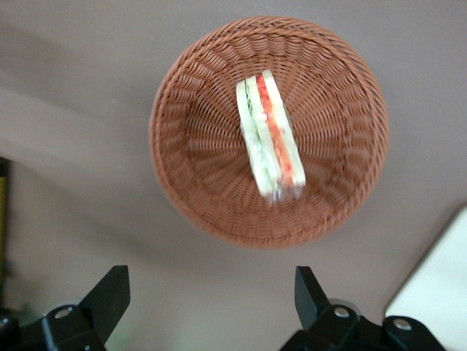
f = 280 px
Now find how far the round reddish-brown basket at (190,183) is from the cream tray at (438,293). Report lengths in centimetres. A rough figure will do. roughly 45 cm
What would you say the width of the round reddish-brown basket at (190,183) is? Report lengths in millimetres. roughly 290 mm
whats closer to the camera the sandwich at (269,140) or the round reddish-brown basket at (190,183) the sandwich
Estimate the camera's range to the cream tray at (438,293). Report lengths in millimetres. roughly 470 mm
